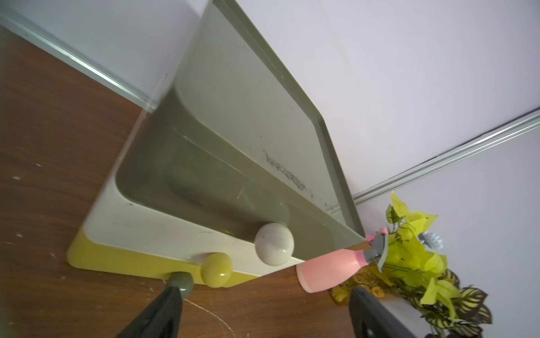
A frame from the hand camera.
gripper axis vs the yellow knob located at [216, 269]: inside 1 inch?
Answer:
No.
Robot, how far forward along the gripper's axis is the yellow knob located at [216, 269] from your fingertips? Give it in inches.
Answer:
I'd say 2.1 inches.
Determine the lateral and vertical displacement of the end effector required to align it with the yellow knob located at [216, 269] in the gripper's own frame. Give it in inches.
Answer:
Move 1.8 inches left and 1.9 inches down.
